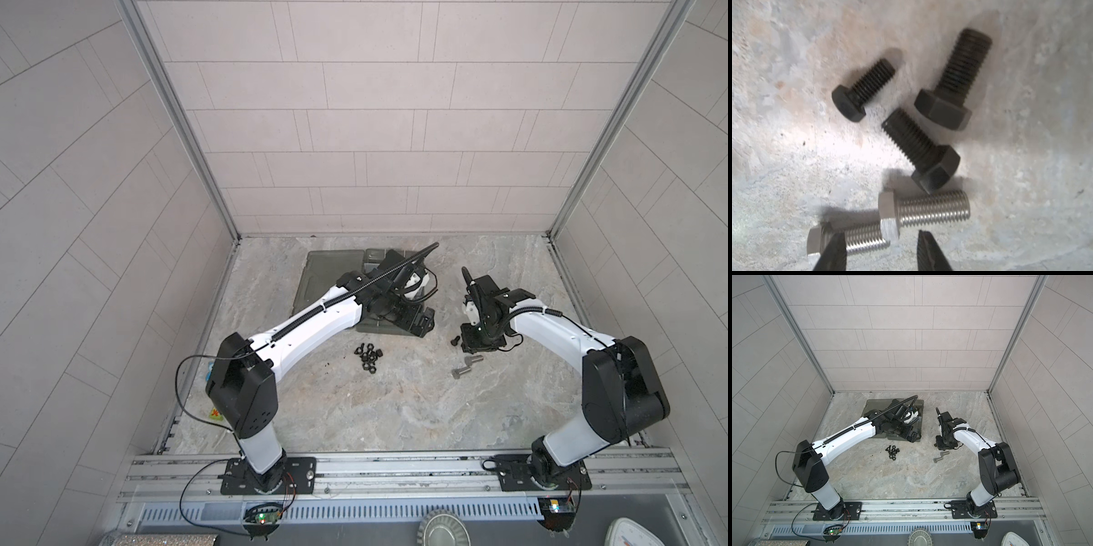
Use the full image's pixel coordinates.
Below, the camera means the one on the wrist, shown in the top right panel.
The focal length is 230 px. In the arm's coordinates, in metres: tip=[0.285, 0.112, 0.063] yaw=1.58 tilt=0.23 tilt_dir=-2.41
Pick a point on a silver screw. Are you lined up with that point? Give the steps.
Silver screw: at (862, 238)
Where the gripper would land: (891, 174)
Gap right in the image ≈ -0.016 m
Gap up in the image ≈ -0.037 m
Image right, in the arm's axes = (cos(yaw), sin(yaw)) = (cos(1.58), sin(1.58)) = (-0.009, 1.000)
Image up, in the arm's axes = (-sin(yaw), cos(yaw)) = (-1.000, -0.009)
Move = gap right × image right + gap up × image up = -0.016 × (-0.009, 1.000) + (-0.037) × (-1.000, -0.009) = (0.037, -0.016) m
Goal = tip + move = (0.285, 0.112) + (0.037, -0.016) = (0.322, 0.096) m
Distance to move = √(0.037² + (-0.016)²) = 0.040 m
Lined up (within 0.02 m)? 0.040 ≥ 0.02, so no
